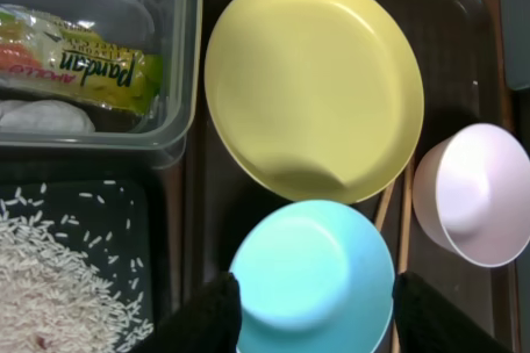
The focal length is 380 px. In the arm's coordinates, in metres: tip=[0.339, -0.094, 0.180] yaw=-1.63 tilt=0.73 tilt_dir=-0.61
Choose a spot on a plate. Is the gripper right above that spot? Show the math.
Plate: pixel (315, 83)
Spot straight below the gripper: (199, 241)
Error right in the image ≈ 0.086 m
Error up in the image ≈ 0.125 m
Image right, in the arm's axes = (cos(yaw), sin(yaw)) = (cos(-1.63), sin(-1.63)) = (-0.059, -0.998)
Image up, in the arm's axes = (-sin(yaw), cos(yaw)) = (0.998, -0.059)
Move = error right * image right + error up * image up = 0.086 * (-0.059, -0.998) + 0.125 * (0.998, -0.059) = (0.120, -0.093) m
Goal = tip + move = (0.339, -0.094) + (0.120, -0.093) = (0.459, -0.187) m
Distance to move = sqrt(0.120^2 + (-0.093)^2) = 0.152 m
Lined up (within 0.02 m)? 0.152 >= 0.02, so no
